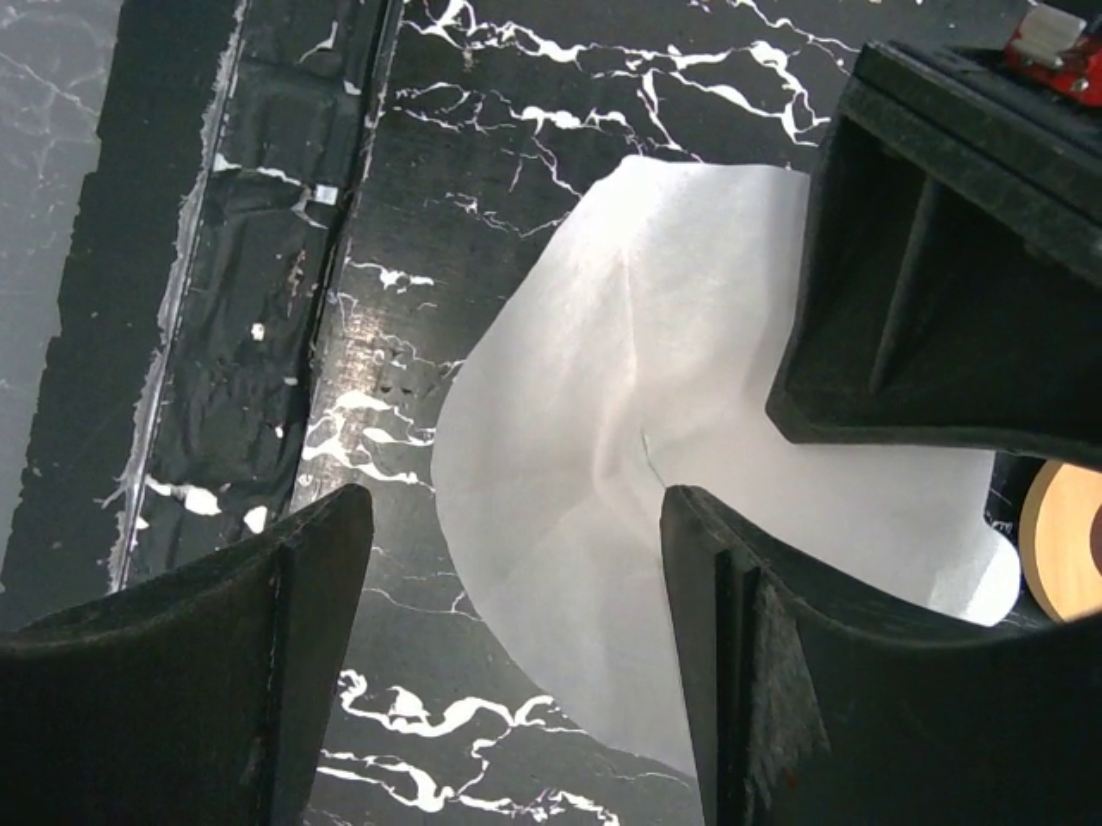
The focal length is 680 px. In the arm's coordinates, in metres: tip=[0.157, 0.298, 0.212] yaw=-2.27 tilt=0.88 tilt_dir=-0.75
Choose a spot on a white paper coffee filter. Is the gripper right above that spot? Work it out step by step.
White paper coffee filter: at (675, 334)
Where the gripper would land: (502, 452)
Gap right in the picture ≈ 0.039 m
Gap up in the picture ≈ 0.037 m
Picture right, in the arm's axes = (cos(yaw), sin(yaw)) = (cos(-2.27), sin(-2.27)) = (-0.644, -0.765)
Picture up, in the arm's axes = (-sin(yaw), cos(yaw)) = (0.765, -0.644)
Move = gap right × picture right + gap up × picture up = 0.039 × (-0.644, -0.765) + 0.037 × (0.765, -0.644) = (0.003, -0.054) m
New position = tip + move = (0.157, 0.298) + (0.003, -0.054) = (0.160, 0.244) m
Length of the move = √(0.003² + (-0.054)²) = 0.054 m
Lined up (within 0.02 m)? 0.054 ≥ 0.02, so no
